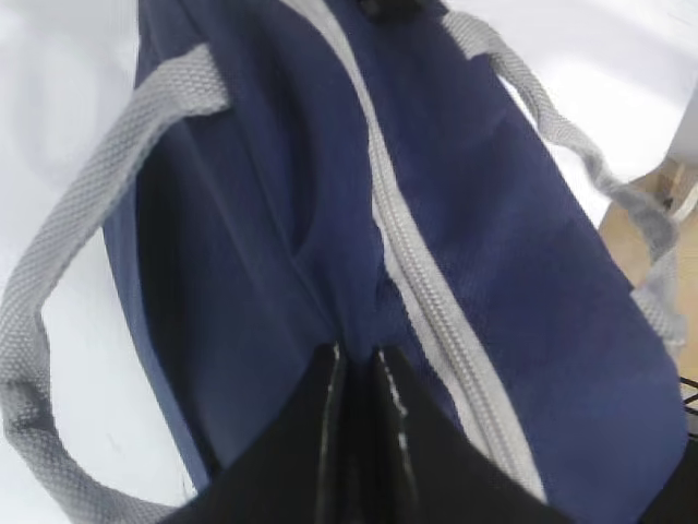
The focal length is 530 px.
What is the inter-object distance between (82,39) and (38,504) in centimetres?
31.6

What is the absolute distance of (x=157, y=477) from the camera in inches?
13.97

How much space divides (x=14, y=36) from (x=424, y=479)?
17.24 inches

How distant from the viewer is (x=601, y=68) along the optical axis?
0.462m

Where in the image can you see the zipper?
(419, 274)

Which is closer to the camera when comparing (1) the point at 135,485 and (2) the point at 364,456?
(2) the point at 364,456

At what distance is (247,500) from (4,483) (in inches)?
14.31

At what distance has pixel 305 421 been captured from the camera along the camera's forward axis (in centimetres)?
8.5

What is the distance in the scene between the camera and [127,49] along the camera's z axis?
39.6cm

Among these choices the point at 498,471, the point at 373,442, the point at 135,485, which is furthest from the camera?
the point at 135,485

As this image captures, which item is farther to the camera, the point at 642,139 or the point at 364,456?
the point at 642,139

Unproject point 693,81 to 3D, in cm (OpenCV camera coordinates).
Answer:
(30.4, -14.4, 47.8)

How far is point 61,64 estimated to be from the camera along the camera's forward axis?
387 millimetres

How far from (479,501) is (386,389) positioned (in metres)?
0.032

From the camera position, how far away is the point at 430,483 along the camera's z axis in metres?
0.069

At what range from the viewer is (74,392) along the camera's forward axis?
13.97 inches

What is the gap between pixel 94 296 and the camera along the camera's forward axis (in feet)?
1.201

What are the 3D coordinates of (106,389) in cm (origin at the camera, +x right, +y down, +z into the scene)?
(-16.1, 9.6, 35.8)
